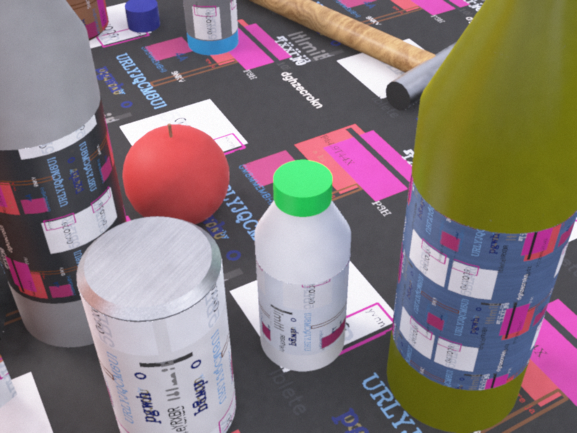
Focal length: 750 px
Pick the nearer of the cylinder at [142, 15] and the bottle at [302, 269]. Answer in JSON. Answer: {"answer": "bottle"}
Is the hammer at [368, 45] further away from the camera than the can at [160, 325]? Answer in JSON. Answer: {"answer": true}
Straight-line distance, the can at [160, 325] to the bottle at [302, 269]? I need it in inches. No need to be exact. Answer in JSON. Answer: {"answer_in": 4}
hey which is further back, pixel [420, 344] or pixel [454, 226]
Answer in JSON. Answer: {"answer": "pixel [420, 344]"}
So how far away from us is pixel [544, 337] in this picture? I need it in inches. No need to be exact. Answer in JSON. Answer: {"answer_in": 18}
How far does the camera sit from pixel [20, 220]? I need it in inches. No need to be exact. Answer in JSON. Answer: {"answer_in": 15}
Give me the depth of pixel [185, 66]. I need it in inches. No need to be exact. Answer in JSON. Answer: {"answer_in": 28}
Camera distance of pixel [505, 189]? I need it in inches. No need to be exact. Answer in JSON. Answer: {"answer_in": 12}
